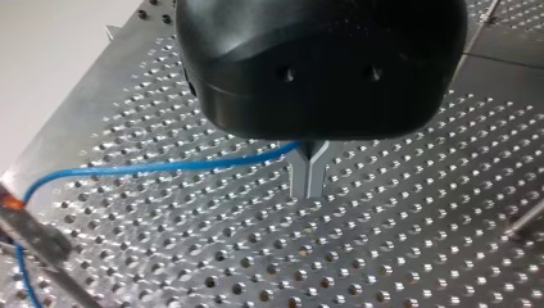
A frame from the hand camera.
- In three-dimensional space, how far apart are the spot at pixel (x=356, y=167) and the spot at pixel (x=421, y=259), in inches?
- 3.7 inches
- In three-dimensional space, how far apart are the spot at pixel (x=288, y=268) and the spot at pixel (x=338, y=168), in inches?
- 4.0 inches
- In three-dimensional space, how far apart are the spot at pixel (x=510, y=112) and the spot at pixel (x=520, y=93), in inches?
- 1.4 inches
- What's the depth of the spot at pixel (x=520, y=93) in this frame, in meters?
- 0.409 meters
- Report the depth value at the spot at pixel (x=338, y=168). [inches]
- 13.4 inches
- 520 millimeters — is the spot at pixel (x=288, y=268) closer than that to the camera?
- Yes
